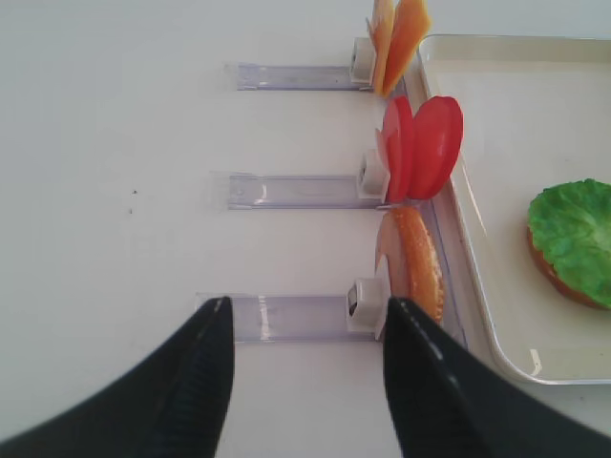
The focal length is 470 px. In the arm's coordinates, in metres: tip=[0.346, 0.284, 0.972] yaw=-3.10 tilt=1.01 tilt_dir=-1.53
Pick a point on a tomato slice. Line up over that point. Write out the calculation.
Tomato slice: at (437, 121)
Going straight down, the gripper lands at: (307, 453)
Gap right in the picture ≈ 0.099 m
Gap up in the picture ≈ 0.206 m
Picture right, in the arm's axes = (cos(yaw), sin(yaw)) = (cos(-3.10), sin(-3.10)) = (-0.999, -0.042)
Picture up, in the arm's axes = (-sin(yaw), cos(yaw)) = (0.042, -0.999)
Move = gap right * picture right + gap up * picture up = 0.099 * (-0.999, -0.042) + 0.206 * (0.042, -0.999) = (-0.090, -0.210) m
Goal = tip + move = (0.346, 0.284) + (-0.090, -0.210) = (0.256, 0.074) m
Distance to move = sqrt((-0.090)^2 + (-0.210)^2) = 0.228 m
Lined up before moving (within 0.02 m)? 0.228 >= 0.02, so no
